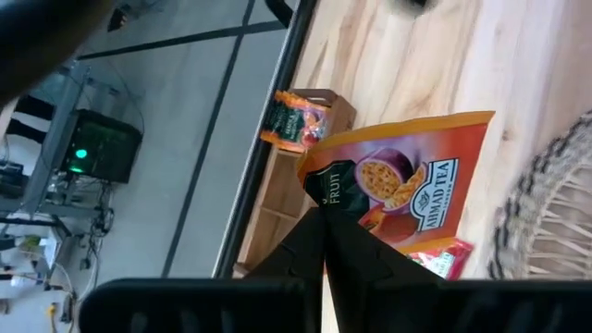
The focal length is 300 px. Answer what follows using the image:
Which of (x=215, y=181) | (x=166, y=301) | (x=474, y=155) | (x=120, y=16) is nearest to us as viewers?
(x=166, y=301)

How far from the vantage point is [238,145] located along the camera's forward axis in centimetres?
182.0

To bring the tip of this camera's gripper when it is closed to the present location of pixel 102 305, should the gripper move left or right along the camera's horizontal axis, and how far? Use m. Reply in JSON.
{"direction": "left", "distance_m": 0.033}

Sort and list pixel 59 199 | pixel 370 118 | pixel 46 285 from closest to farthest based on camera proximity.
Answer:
1. pixel 370 118
2. pixel 59 199
3. pixel 46 285

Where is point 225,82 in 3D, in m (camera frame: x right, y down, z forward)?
(-0.498, -0.597, 2.062)

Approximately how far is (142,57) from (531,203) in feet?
11.147

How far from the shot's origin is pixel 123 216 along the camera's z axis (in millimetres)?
2450

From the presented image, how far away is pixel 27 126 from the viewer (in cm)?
239.1

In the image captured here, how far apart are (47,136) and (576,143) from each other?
2.835m

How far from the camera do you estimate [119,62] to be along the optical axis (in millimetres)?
3268

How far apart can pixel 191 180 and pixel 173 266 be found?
562mm

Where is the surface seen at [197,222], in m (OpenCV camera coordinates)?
(-0.626, 0.331, 1.872)

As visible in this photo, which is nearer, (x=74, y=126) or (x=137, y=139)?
(x=74, y=126)

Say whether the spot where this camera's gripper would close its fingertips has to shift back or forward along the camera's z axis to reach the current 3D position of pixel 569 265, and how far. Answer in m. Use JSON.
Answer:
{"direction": "forward", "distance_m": 0.129}

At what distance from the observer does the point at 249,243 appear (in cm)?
38.5

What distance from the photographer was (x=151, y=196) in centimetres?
227.3

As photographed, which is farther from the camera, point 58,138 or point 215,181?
point 58,138

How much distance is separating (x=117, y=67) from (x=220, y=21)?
1689 millimetres

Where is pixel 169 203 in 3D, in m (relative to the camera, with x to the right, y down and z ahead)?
(-0.902, 0.237, 2.108)

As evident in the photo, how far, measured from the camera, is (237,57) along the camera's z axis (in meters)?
2.054

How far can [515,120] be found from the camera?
0.944 feet

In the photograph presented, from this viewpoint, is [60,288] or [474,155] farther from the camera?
[60,288]

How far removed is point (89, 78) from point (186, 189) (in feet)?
5.248

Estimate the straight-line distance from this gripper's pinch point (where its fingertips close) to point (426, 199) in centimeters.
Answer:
4.3

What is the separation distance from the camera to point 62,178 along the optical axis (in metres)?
2.450

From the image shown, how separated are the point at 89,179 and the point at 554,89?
121.91 inches

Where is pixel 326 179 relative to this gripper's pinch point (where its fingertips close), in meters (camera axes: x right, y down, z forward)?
(0.001, -0.015, 0.001)
